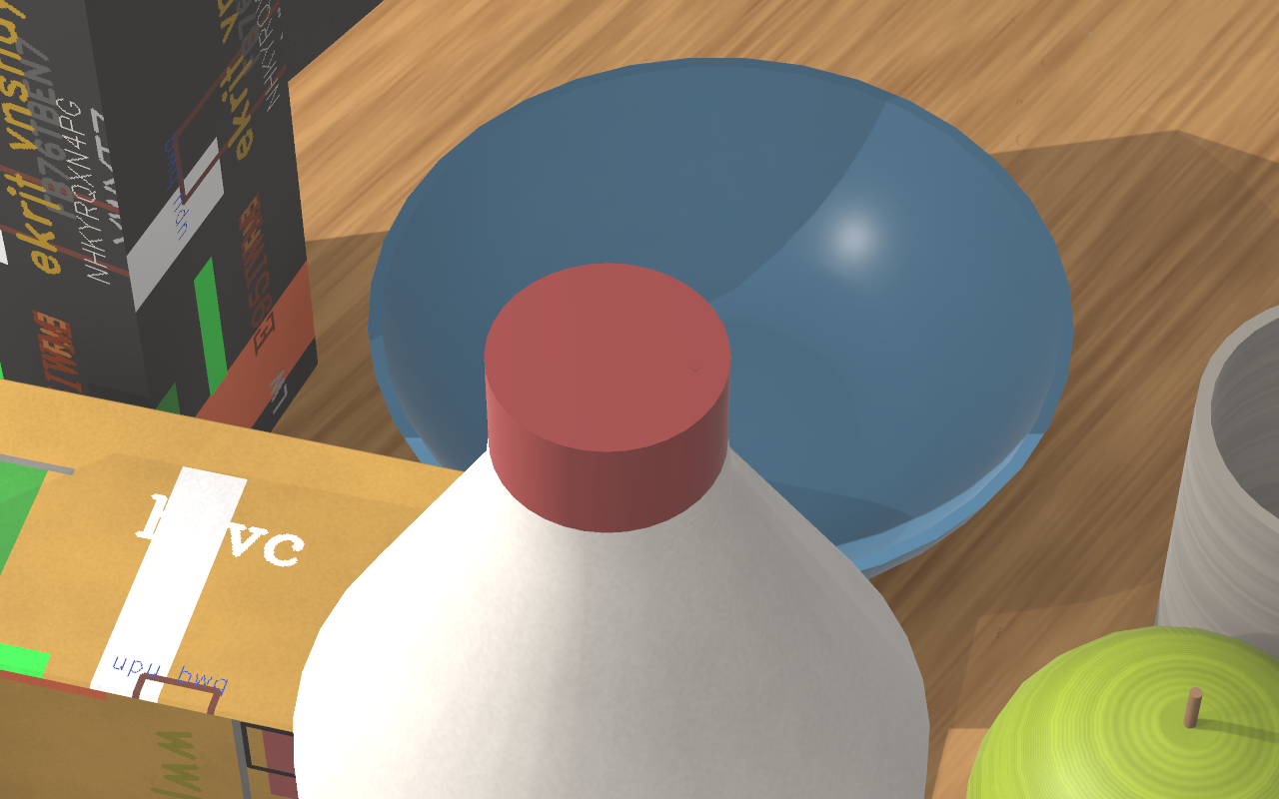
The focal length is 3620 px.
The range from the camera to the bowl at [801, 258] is 33.5 in.
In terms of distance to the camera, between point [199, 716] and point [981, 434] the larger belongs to point [981, 434].
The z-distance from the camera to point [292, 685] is 27.4 in.
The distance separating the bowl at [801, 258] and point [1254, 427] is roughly 5.0 in.
